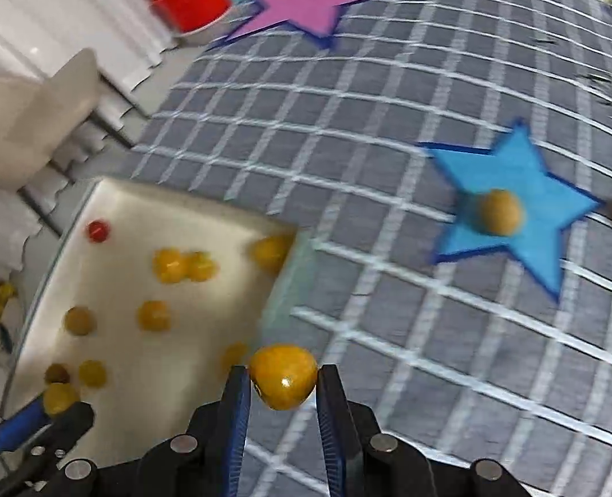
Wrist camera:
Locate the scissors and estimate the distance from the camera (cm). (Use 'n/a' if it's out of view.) n/a
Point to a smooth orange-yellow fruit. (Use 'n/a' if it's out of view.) (283, 374)
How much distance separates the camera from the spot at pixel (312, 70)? 28.5 cm or so.
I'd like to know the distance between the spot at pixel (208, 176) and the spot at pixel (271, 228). Around 9.5 cm.
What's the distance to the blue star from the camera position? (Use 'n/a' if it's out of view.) 18.7 cm or so.
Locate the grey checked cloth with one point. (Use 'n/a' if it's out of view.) (405, 356)
